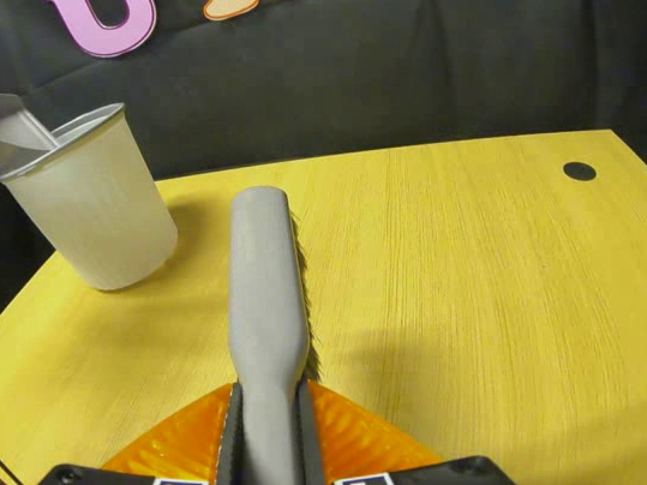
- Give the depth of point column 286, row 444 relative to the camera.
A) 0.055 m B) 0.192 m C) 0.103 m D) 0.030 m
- C
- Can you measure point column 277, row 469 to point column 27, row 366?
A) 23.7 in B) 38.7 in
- A
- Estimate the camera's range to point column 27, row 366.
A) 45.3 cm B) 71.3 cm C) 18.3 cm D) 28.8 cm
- A
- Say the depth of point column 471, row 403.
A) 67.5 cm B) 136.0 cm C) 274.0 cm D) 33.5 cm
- D
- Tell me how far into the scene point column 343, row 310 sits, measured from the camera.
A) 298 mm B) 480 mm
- B
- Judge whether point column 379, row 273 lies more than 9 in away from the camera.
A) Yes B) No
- A
